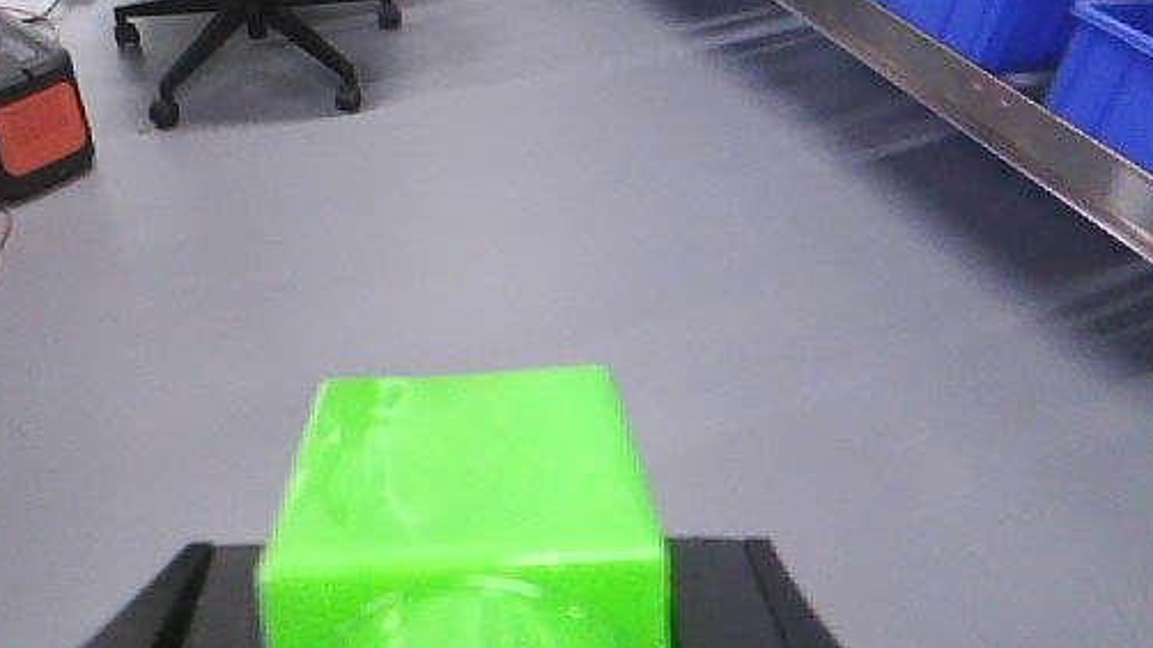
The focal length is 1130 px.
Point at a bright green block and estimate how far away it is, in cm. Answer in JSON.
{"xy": [467, 561], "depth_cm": 9.4}
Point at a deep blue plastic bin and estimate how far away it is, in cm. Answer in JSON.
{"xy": [1135, 81], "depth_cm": 144.9}
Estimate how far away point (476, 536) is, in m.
0.096
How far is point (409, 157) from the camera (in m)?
2.164
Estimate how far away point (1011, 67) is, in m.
1.727
